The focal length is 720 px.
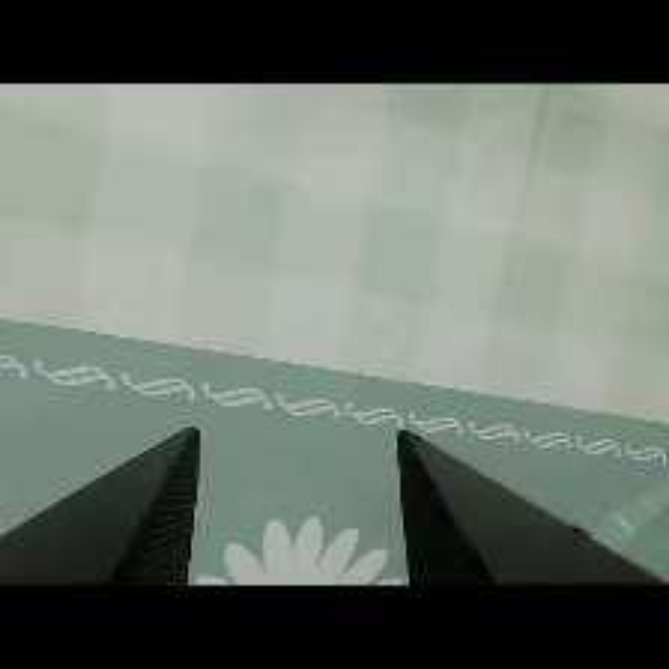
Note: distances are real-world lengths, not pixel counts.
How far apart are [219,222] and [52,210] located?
67mm

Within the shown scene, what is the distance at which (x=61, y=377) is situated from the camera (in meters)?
0.29

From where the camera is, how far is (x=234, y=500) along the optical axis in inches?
12.95

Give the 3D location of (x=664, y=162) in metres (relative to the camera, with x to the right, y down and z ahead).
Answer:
(0.187, -0.098, 0.381)

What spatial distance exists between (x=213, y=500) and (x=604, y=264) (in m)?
0.23

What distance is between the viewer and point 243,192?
30.7cm

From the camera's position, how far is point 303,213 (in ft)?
1.04

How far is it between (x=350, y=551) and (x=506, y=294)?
15.0 centimetres

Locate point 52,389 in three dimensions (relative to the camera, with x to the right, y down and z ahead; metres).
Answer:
(-0.106, 0.018, 0.294)

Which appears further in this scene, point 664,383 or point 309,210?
point 664,383

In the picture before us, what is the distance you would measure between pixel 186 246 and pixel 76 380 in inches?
2.84

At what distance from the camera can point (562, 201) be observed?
36.4 cm

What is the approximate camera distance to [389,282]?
1.110 ft

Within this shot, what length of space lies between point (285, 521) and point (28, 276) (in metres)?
0.16

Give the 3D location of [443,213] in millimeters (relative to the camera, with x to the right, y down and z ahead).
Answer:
(63, -63, 342)

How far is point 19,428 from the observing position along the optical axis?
29.1 cm

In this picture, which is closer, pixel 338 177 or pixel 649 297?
pixel 338 177

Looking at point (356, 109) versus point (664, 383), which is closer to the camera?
point (356, 109)

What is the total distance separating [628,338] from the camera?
1.288 feet

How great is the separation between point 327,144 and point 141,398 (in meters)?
0.14

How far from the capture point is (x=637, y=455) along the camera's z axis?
408 millimetres
